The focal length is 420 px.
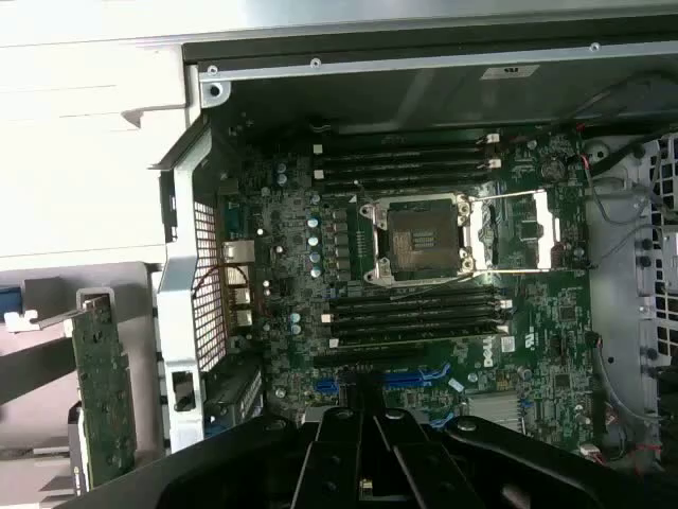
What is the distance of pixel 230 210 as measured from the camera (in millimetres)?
342

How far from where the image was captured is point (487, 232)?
351 millimetres

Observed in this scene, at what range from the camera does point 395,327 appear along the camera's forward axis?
1.152 ft

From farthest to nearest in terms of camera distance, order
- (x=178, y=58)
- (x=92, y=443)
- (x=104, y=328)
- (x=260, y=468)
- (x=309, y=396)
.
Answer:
(x=309, y=396)
(x=104, y=328)
(x=92, y=443)
(x=178, y=58)
(x=260, y=468)

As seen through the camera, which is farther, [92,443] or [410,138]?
[410,138]

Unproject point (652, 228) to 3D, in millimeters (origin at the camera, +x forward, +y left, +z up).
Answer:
(363, -277, 27)

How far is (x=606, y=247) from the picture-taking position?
0.37m

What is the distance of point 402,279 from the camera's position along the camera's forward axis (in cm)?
35.2

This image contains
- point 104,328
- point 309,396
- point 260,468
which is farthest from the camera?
point 309,396

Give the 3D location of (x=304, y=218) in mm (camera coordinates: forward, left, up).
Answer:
(350, 28, 34)

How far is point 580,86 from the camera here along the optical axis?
0.896 ft

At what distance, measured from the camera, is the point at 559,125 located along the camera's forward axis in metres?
0.35

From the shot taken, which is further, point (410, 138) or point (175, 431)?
point (410, 138)

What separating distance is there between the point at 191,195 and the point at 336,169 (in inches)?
6.14

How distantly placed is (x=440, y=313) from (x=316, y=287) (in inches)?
4.21

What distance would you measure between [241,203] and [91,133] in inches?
5.95

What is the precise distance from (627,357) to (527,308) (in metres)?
0.11

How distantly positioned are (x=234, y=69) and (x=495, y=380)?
31.2 centimetres

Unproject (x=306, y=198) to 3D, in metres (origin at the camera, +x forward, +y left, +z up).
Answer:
(0.350, 0.026, 0.051)

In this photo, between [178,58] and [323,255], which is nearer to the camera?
[178,58]

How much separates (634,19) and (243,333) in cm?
31.7

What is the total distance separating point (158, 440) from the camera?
36.9 cm

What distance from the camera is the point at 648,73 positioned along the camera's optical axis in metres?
0.26
